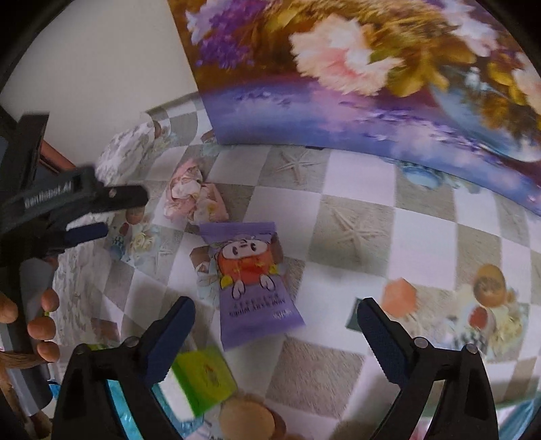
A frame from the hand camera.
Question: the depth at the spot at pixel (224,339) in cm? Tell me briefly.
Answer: Measured from the camera, the spot at pixel (224,339) is 13.1 cm away.

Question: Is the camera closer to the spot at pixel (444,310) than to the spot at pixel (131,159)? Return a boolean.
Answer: True

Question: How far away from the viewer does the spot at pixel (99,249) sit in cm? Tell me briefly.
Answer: In this image, the depth of the spot at pixel (99,249) is roughly 25.9 cm.

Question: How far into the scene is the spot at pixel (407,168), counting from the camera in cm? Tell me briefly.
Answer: Relative to the camera, the spot at pixel (407,168) sits at a depth of 16.4 cm.

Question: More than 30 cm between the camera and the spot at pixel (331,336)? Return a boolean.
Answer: False

